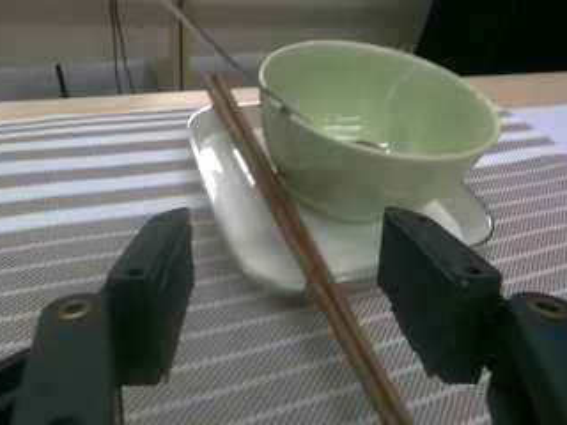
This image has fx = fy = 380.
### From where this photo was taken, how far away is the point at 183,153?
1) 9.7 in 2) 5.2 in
1)

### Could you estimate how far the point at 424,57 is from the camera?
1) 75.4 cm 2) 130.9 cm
2)

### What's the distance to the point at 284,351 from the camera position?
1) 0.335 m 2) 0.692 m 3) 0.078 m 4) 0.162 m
4)

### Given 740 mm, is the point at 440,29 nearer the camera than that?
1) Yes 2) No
2)

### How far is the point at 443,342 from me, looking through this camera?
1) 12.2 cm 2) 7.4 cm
2)

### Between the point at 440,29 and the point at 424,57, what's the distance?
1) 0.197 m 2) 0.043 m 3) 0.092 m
3)

